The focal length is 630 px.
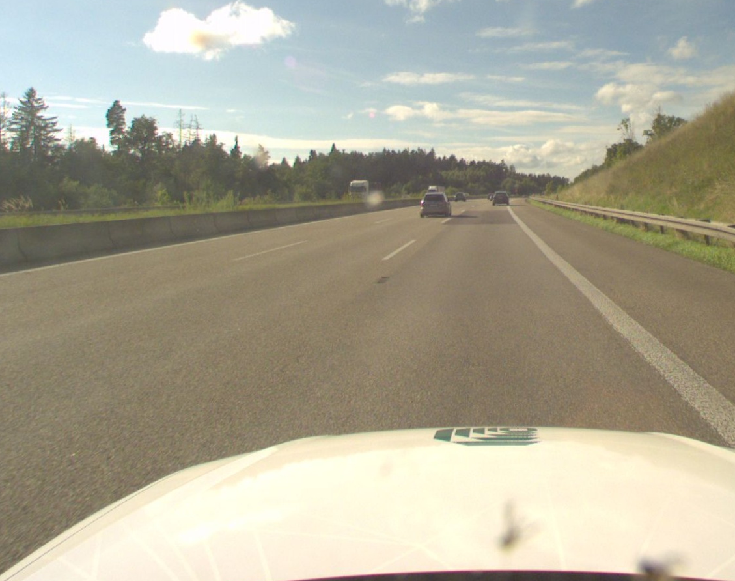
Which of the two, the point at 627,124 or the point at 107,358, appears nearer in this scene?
the point at 107,358

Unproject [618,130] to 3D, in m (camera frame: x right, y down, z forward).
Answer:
(24.65, -15.28, 57.57)

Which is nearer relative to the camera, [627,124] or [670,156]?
[670,156]

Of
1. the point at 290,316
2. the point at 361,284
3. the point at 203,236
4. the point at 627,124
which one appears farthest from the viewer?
the point at 627,124

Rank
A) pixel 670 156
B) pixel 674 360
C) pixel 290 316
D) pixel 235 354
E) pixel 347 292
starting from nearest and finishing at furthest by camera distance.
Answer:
pixel 674 360 < pixel 235 354 < pixel 290 316 < pixel 347 292 < pixel 670 156

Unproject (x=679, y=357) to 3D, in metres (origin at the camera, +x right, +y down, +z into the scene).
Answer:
(2.84, 0.62, 5.51)

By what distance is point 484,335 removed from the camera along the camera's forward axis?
22.2 feet

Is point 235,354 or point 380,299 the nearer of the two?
point 235,354

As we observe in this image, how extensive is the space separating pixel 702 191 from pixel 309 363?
77.7 feet

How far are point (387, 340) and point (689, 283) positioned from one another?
574 cm

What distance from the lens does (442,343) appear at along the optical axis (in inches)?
257

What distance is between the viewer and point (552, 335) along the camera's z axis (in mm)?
6584

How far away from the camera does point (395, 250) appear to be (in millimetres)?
17146

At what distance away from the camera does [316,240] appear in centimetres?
2166

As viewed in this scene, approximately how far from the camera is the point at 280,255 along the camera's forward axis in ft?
54.7

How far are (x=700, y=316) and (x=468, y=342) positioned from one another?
2.94 meters

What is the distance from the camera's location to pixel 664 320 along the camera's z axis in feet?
22.9

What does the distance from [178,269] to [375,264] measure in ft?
13.4

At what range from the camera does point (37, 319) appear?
348 inches

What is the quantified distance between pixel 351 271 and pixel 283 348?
6.32 metres

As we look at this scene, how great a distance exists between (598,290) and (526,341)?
3.60m

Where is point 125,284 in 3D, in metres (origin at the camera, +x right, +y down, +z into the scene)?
(-4.06, -0.19, 11.94)

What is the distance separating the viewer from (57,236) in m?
17.5
